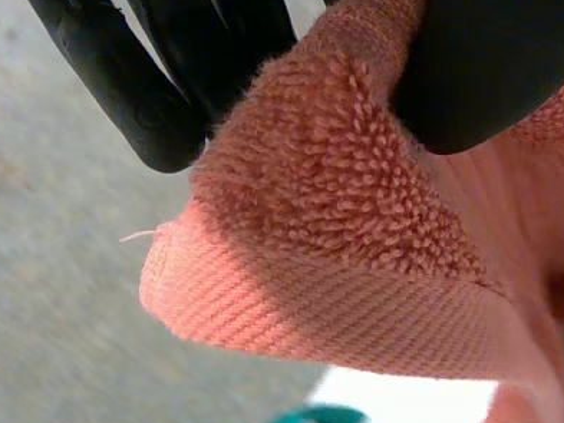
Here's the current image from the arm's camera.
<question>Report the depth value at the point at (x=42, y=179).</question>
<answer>It's 0.582 m away.</answer>
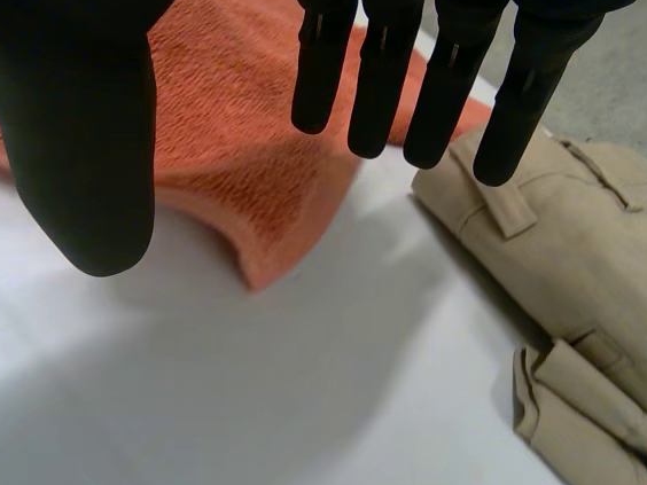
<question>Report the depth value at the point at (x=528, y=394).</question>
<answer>It's 0.160 m away.</answer>
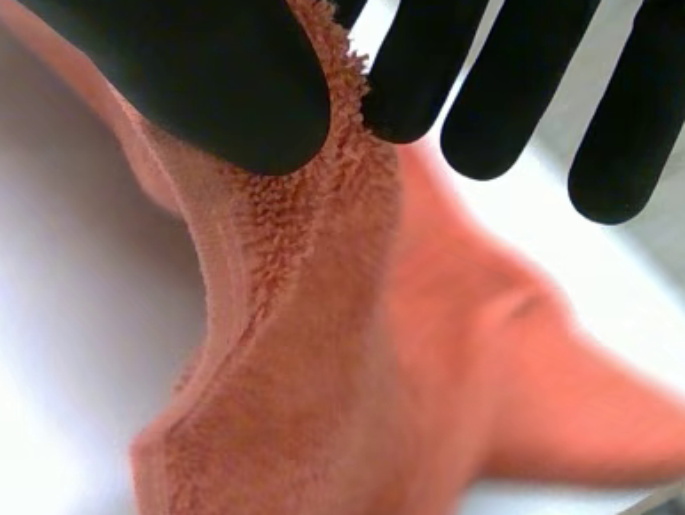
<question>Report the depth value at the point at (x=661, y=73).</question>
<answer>It's 0.112 m away.</answer>
